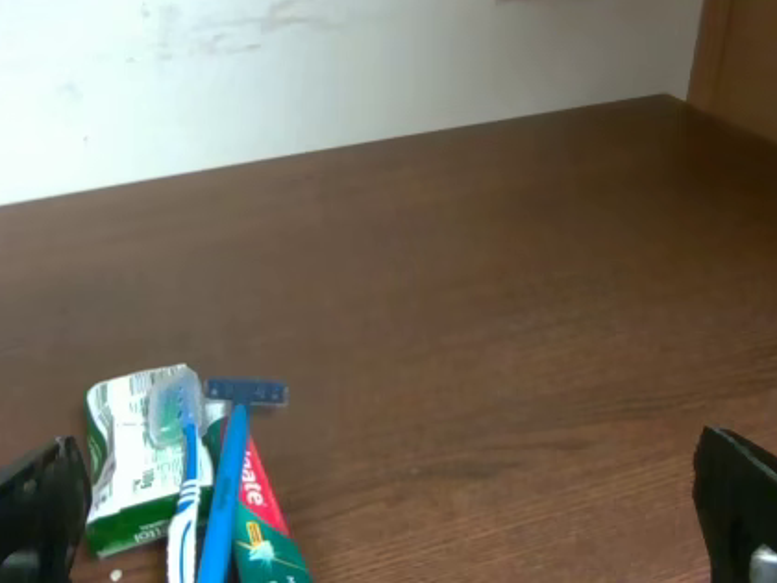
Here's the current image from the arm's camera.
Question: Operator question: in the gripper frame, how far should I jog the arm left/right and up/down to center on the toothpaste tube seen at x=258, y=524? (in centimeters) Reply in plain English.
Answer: The in-plane displacement from the gripper axis to the toothpaste tube seen at x=258, y=524 amounts to 5.0 cm to the left and 14.0 cm down.

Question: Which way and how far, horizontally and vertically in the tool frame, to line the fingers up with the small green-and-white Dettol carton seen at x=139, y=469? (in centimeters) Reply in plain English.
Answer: In the gripper's own frame, pointing the fingers straight at the small green-and-white Dettol carton seen at x=139, y=469 calls for a shift of 10.5 cm to the left and 12.9 cm down.

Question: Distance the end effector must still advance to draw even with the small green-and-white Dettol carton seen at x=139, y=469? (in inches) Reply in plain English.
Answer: The approach-axis offset between the TCP and the small green-and-white Dettol carton seen at x=139, y=469 is 5.1 in.

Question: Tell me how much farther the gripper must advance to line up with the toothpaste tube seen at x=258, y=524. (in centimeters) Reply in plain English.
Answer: In the pointing direction, the distance still to close between the jaws and the toothpaste tube seen at x=258, y=524 is 10.9 cm.

